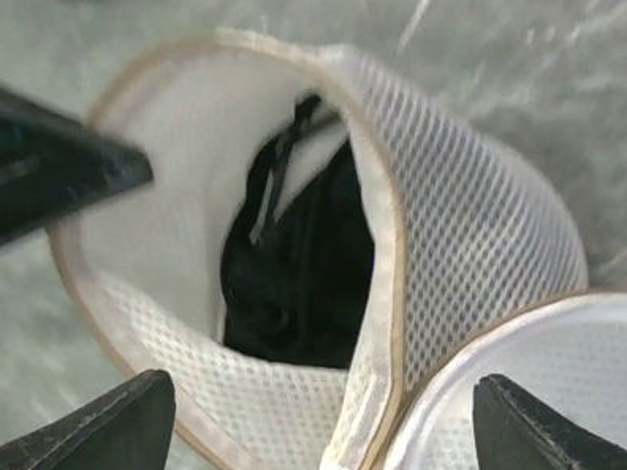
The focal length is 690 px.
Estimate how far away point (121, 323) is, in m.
0.26
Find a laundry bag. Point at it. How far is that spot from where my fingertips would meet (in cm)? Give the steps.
Where the fingertips would meet: at (323, 387), depth ≈ 14.9 cm
Laundry bag: at (478, 252), depth ≈ 24.9 cm
Forward = object depth - fingertip depth = 24.9 - 14.9 = 10.0 cm
Right of the fingertips ≈ 5.3 cm
Down from the fingertips ≈ -3.6 cm
Distance = √(forward² + right² + down²) = √(10.0² + 5.3² + (-3.6)²) = 11.9 cm
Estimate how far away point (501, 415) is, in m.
0.12
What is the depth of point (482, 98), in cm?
36.8
